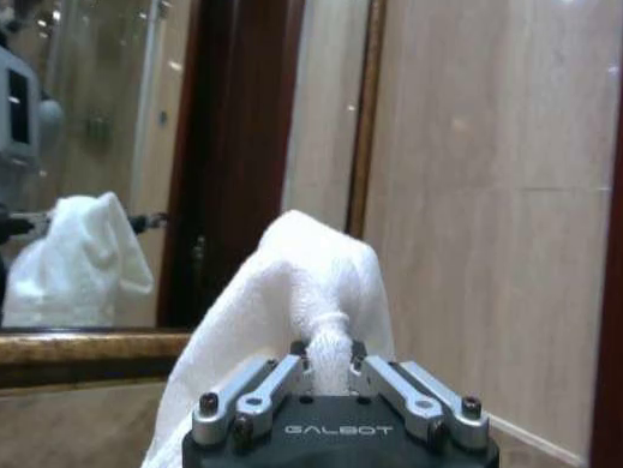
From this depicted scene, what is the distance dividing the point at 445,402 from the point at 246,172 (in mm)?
1111

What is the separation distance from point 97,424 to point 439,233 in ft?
1.945

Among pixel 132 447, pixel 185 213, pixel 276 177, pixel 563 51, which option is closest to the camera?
pixel 132 447

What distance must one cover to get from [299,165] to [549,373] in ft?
2.207

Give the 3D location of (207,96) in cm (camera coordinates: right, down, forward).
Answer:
(-39.2, -38.7, 146.0)

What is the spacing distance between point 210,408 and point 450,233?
67.3 cm

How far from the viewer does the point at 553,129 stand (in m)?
0.615

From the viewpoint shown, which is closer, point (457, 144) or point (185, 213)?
point (457, 144)

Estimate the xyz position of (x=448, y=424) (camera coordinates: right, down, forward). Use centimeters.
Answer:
(4.3, 4.4, 12.4)

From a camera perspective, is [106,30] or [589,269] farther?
[106,30]

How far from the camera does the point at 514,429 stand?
1.995 feet

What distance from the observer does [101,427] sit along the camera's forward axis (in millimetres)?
468

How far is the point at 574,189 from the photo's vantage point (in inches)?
23.15

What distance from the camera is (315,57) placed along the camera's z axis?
105.5 centimetres

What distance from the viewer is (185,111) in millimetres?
1595

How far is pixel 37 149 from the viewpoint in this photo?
0.973 metres

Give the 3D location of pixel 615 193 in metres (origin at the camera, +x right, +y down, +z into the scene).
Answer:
(0.404, -0.040, 0.527)

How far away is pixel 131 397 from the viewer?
19.31 inches

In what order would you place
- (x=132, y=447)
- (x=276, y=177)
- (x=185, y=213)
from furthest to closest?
(x=185, y=213), (x=276, y=177), (x=132, y=447)

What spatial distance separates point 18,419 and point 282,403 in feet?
1.376

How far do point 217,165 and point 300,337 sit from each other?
47.92 inches

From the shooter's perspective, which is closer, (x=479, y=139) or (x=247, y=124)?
(x=479, y=139)

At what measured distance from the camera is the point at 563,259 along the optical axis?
0.588m
